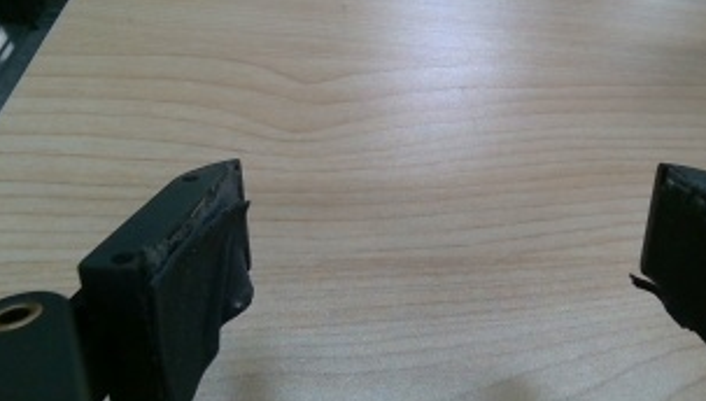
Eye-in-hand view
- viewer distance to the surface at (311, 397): 10.9 cm.
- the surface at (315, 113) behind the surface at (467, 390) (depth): 5.4 cm.
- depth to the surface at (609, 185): 15.5 cm.
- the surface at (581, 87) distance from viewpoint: 18.7 cm.
